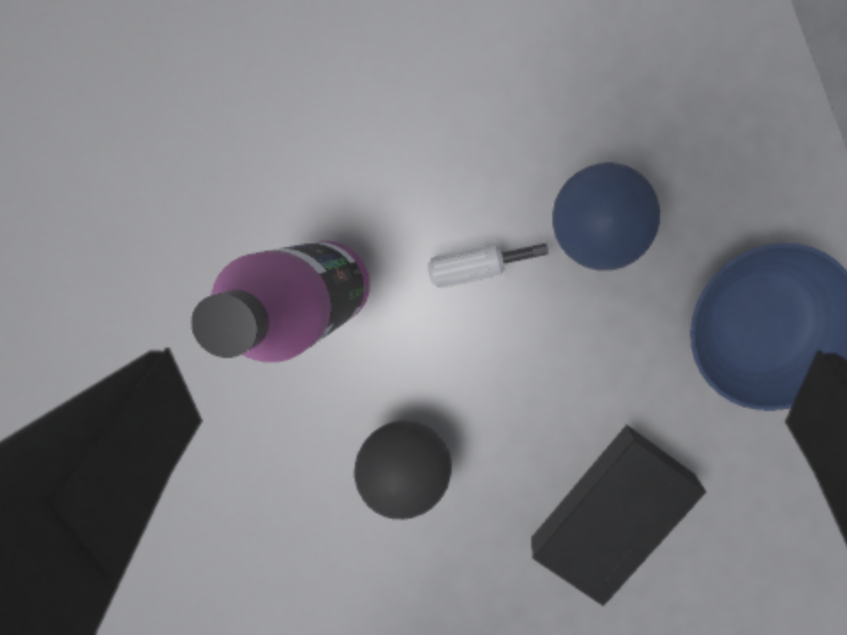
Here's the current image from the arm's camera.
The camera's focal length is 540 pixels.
need to line the fingers up with the box at [616, 515], which way, left or right?
=> right
Let me know if the bowl at [773, 323] or the ball at [403, 470] is nearer to the fingertips.
=> ball
Does the screwdriver at [477, 263] lie left or right of the jaws?
=> left
Does the bottle at [281, 302] appear on the left or right relative to the tool tip?
=> left
